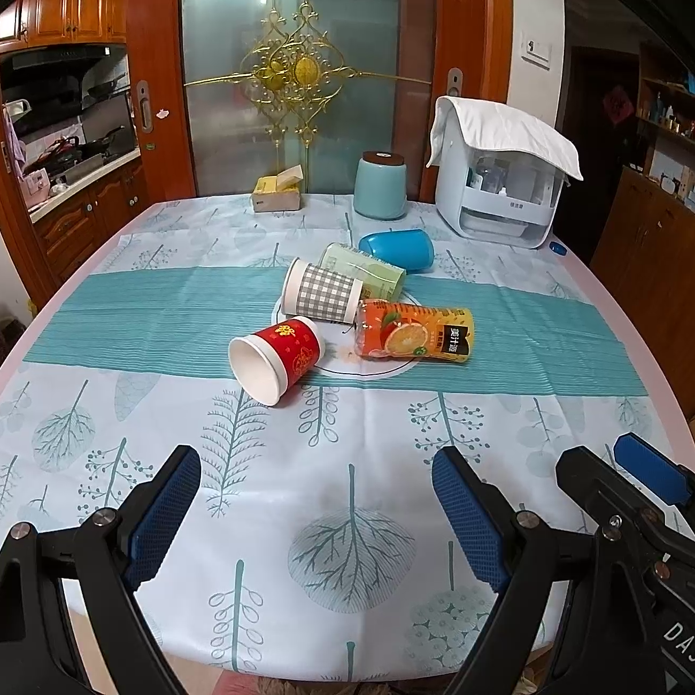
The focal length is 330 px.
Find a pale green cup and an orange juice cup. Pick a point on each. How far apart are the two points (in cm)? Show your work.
Pale green cup: pixel (363, 271), depth ≈ 39.8 cm
Orange juice cup: pixel (413, 337), depth ≈ 32.9 cm
Difference in the image plane ≈ 9.7 cm
Depth difference = 39.8 - 32.9 = 6.9 cm
Distance = sqrt(difference in the image plane^2 + depth difference^2) = sqrt(9.7^2 + 6.9^2) = 11.9 cm
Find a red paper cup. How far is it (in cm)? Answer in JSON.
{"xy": [277, 357], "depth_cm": 28.9}
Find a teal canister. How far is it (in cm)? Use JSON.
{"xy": [379, 185], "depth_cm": 58.2}
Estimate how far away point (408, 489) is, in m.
0.264
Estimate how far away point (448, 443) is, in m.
0.294
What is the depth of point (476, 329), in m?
0.407
